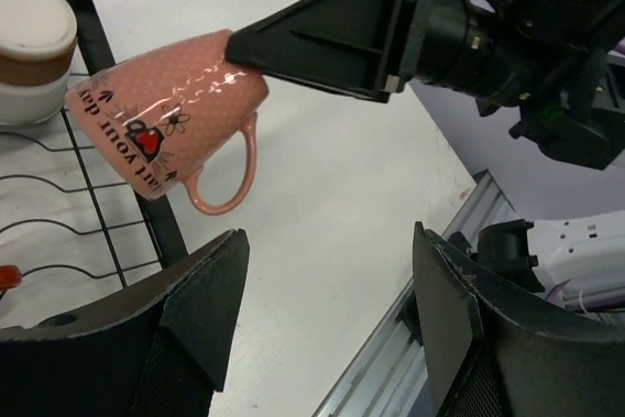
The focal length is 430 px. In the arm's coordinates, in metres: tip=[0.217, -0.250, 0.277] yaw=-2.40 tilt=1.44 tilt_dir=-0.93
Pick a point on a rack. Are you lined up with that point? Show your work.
Rack: at (81, 237)
Going straight down, the gripper lands at: (121, 368)
Gap right in the picture ≈ -0.057 m
Gap up in the picture ≈ 0.085 m
Picture right, in the arm's axes = (cos(yaw), sin(yaw)) = (cos(-2.40), sin(-2.40)) = (-0.737, -0.675)
Picture up, in the arm's axes = (-sin(yaw), cos(yaw)) = (0.675, -0.737)
Move = gap right × picture right + gap up × picture up = -0.057 × (-0.737, -0.675) + 0.085 × (0.675, -0.737) = (0.099, -0.024) m
Target = tip + move = (0.217, -0.250) + (0.099, -0.024) = (0.316, -0.274) m
Distance to move = √(0.099² + (-0.024)²) = 0.102 m
Lined up (within 0.02 m)? 0.102 ≥ 0.02, so no
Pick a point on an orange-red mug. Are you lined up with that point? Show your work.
Orange-red mug: at (157, 112)
Going straight down, the gripper lands at: (121, 368)
Gap right in the picture ≈ -0.055 m (as if seen from straight overhead; perspective puts the point's pixel right of the landing spot)
Gap up in the picture ≈ 0.083 m
Picture right, in the arm's axes = (cos(yaw), sin(yaw)) = (cos(-2.40), sin(-2.40)) = (-0.737, -0.675)
Picture up, in the arm's axes = (-sin(yaw), cos(yaw)) = (0.675, -0.737)
Move = gap right × picture right + gap up × picture up = -0.055 × (-0.737, -0.675) + 0.083 × (0.675, -0.737) = (0.097, -0.024) m
Target = tip + move = (0.217, -0.250) + (0.097, -0.024) = (0.314, -0.274) m
Distance to move = √(0.097² + (-0.024)²) = 0.100 m
Lined up (within 0.02 m)? 0.100 ≥ 0.02, so no
